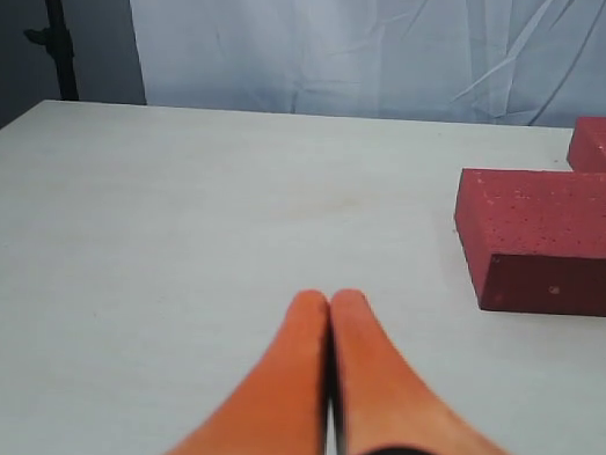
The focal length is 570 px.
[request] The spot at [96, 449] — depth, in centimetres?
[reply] 31.5 cm
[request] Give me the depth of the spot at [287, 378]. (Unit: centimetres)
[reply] 8.4 cm
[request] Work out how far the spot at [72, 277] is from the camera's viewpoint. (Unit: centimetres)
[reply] 43.2 cm
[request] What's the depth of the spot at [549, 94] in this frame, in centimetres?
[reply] 65.5 cm
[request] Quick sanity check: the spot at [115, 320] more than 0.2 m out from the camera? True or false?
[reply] true
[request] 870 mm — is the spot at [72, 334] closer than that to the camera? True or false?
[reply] true
